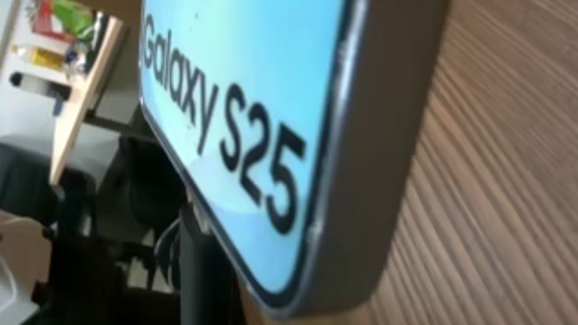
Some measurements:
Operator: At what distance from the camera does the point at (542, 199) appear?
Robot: approximately 254 mm
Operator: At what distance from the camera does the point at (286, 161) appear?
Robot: approximately 47 mm
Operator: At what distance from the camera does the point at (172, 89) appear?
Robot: approximately 80 mm
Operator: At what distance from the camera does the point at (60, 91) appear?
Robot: approximately 2327 mm
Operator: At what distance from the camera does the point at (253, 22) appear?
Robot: approximately 53 mm
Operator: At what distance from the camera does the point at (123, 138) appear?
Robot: approximately 2623 mm
